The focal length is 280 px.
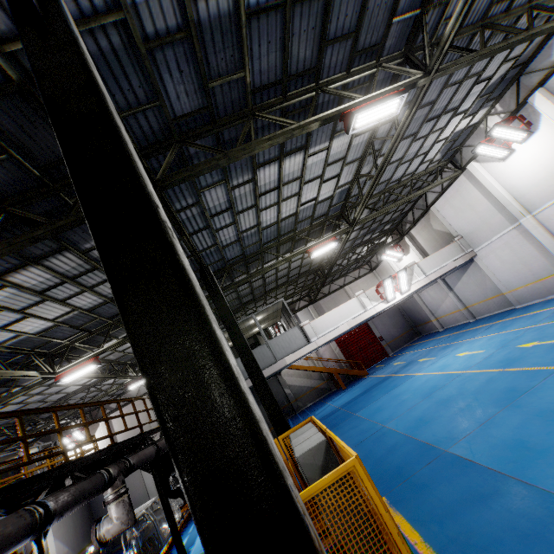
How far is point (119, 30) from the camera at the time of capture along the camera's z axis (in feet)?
14.4

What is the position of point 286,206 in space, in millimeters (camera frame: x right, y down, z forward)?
(379, -2943, 11555)

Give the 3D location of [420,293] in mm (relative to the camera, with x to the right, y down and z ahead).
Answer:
(12736, 1424, 24625)

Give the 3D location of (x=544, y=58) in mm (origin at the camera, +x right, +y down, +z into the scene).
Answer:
(10390, -8476, 10742)

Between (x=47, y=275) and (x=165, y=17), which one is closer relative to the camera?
(x=165, y=17)

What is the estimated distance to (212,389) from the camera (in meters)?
1.43

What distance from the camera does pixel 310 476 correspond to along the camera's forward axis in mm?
4586

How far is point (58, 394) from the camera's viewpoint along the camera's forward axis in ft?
55.5

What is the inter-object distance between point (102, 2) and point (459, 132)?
15484 mm

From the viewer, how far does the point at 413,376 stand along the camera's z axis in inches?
587

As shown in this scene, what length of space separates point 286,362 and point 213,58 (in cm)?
1315

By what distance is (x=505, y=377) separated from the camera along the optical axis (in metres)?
8.77

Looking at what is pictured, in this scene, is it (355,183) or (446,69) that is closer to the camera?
(446,69)

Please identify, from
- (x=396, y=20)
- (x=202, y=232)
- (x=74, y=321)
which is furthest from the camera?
(x=74, y=321)

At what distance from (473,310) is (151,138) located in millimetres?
22610

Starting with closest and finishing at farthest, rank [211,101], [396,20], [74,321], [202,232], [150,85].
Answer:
[150,85] < [211,101] < [396,20] < [202,232] < [74,321]

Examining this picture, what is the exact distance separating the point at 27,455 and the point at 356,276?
27974 mm

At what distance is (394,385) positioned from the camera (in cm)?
1541

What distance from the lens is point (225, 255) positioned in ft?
41.3

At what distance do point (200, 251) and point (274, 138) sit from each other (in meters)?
6.03

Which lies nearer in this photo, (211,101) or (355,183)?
(211,101)

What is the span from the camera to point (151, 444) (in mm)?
9328

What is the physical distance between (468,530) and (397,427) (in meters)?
5.63
